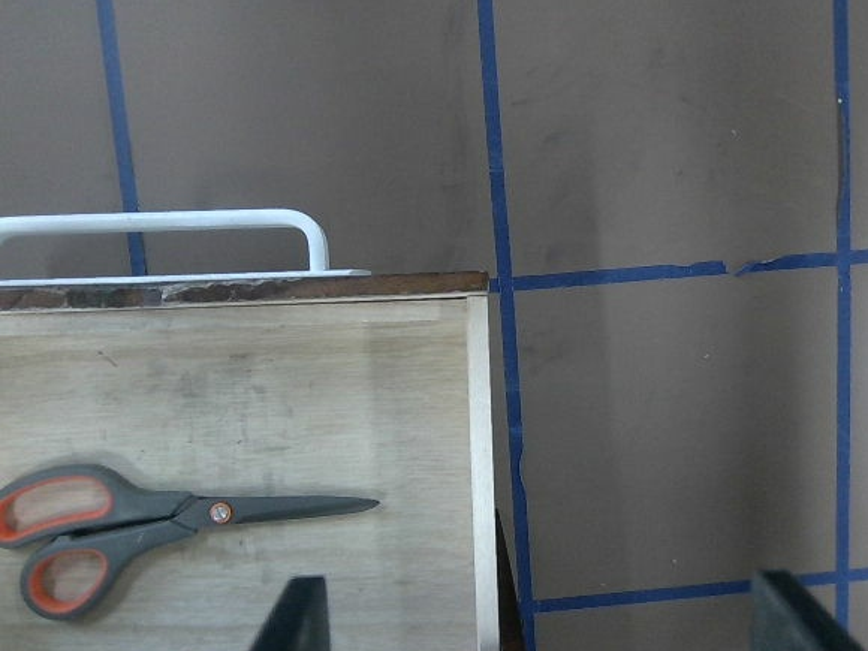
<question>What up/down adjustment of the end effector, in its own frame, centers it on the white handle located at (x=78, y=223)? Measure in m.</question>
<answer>0.09 up</answer>
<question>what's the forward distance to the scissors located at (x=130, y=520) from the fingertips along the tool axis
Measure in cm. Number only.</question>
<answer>19</answer>
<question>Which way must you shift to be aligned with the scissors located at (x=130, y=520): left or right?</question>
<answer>left</answer>
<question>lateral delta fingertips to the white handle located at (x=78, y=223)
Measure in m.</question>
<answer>0.20 to the left</answer>
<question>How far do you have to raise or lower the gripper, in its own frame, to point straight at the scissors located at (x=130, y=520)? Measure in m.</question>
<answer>0.06 down</answer>
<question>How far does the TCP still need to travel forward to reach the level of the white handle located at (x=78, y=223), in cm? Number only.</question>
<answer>17</answer>
